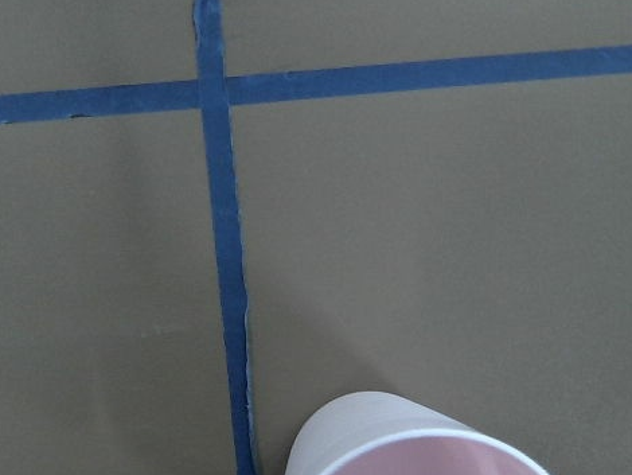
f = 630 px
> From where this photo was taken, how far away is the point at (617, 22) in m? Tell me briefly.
Roughly 0.234 m.
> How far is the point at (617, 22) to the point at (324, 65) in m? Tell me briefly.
Estimated: 0.108 m.
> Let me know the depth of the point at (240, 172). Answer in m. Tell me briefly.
I'd estimate 0.220 m.
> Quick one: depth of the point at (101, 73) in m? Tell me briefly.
0.217 m or so.
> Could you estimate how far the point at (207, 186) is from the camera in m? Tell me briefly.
Close to 0.219 m.
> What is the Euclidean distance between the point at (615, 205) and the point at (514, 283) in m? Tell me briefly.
Roughly 0.047 m.
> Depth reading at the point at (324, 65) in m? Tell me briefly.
Looks like 0.224 m.
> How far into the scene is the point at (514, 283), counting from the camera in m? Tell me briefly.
0.228 m from the camera.
